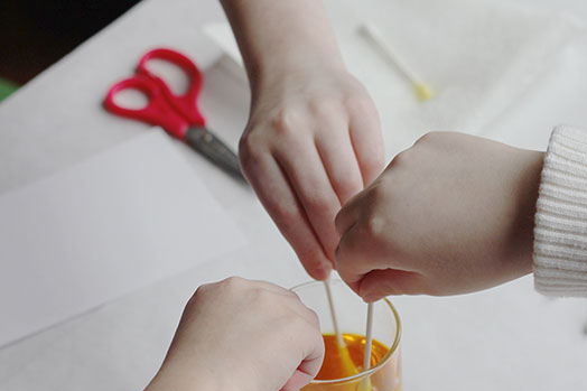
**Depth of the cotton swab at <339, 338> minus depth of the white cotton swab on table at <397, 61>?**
Around -19.2cm.

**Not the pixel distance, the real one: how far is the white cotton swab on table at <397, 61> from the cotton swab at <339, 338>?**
Around 25.6cm.

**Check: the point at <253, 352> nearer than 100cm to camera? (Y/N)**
Y.

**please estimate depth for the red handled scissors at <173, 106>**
Around 96.0cm.

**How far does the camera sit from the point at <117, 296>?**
Around 87.5cm.

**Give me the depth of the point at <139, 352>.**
Around 84.9cm.

